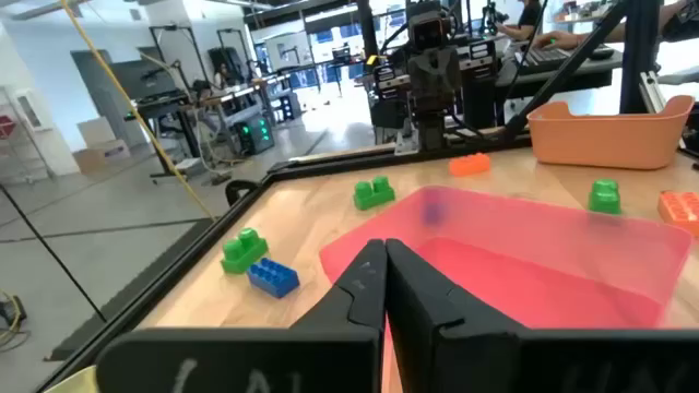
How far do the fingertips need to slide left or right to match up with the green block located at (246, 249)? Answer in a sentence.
Lining my fingers up with the green block located at (246, 249) takes a sideways move of 156 mm left.
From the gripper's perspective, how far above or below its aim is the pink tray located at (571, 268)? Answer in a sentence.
From the hand camera's perspective, the pink tray located at (571, 268) is offset from the gripper centerline by 123 mm down.
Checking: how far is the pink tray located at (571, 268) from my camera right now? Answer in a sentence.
The z-distance from the camera to the pink tray located at (571, 268) is 340 mm.
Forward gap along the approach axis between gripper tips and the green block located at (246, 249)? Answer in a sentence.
The approach depth from the fingertips to the green block located at (246, 249) is about 333 mm.
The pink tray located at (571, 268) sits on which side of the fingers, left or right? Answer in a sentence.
Relative to the gripper, the pink tray located at (571, 268) is on the right.
